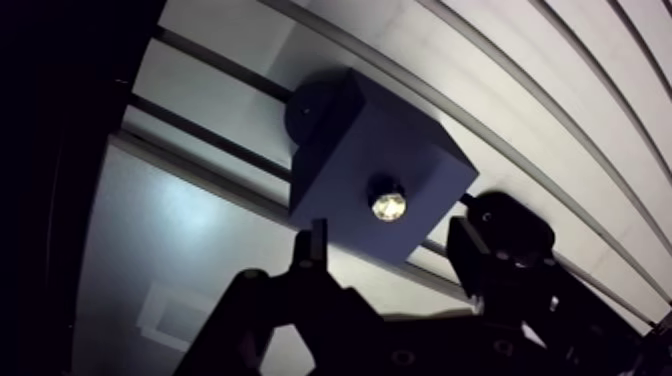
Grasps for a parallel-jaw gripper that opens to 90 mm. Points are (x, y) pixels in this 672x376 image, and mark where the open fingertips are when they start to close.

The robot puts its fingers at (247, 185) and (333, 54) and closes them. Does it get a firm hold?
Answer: No

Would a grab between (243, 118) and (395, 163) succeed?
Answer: No

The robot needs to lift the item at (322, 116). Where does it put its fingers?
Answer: [[326, 224], [438, 119]]

